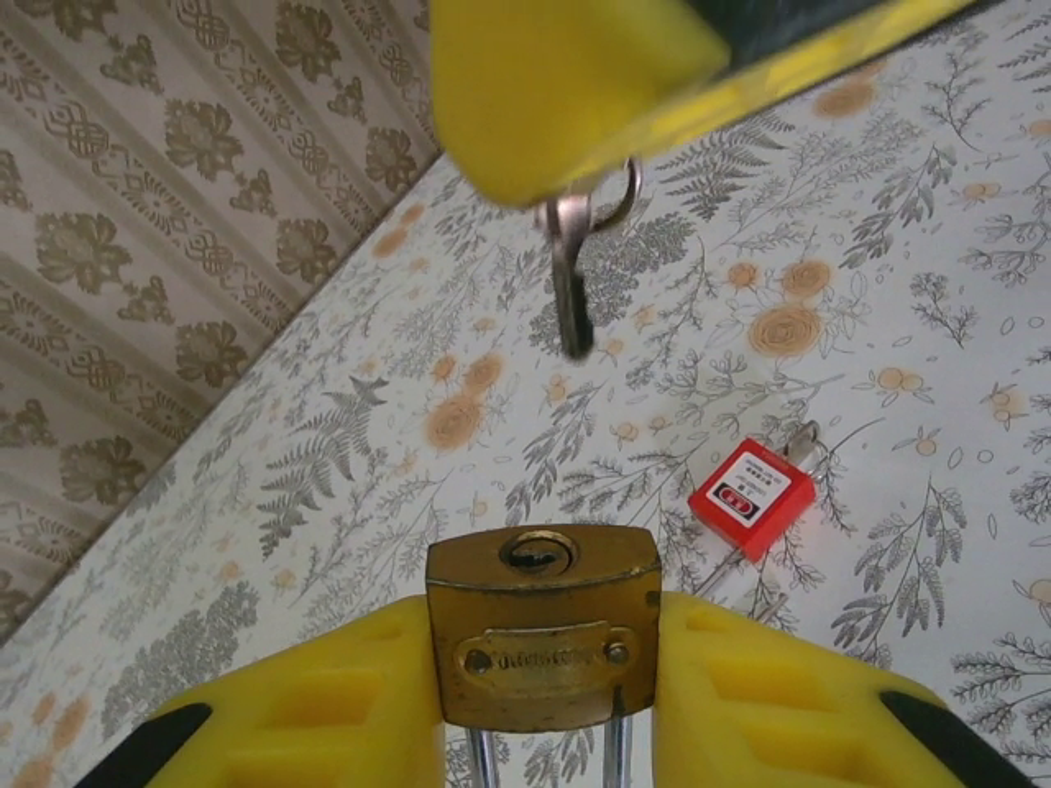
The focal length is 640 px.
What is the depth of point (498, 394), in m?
0.440
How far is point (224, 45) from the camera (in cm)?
55.9
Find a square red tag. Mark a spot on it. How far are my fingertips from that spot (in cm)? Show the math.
Where the fingertips would meet: at (543, 629), depth ≈ 9.4 cm
Square red tag: at (751, 496), depth ≈ 29.6 cm
Forward = object depth − fingertip depth = 29.6 − 9.4 = 20.2 cm
Right of the fingertips ≈ 10.0 cm
Down from the fingertips ≈ 1.3 cm
Straight-line distance = √(forward² + right² + down²) = √(20.2² + 10.0² + 1.3²) = 22.6 cm
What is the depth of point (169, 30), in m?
0.527
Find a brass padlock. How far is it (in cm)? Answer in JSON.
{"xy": [544, 632], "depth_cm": 8.1}
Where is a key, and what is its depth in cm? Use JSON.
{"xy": [572, 286], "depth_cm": 8.7}
